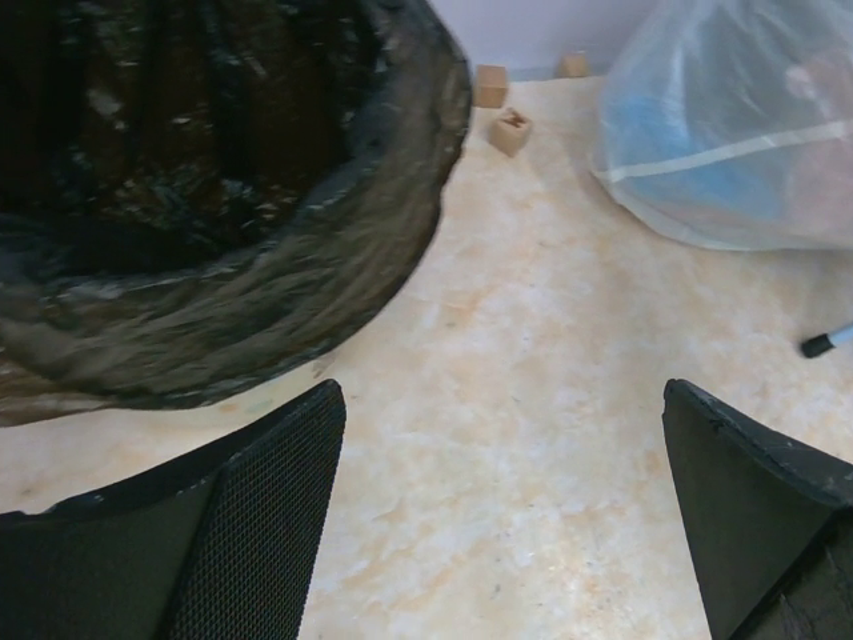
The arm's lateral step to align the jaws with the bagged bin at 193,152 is 8.2 inches to the left.
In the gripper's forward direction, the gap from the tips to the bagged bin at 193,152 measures 9.8 inches.
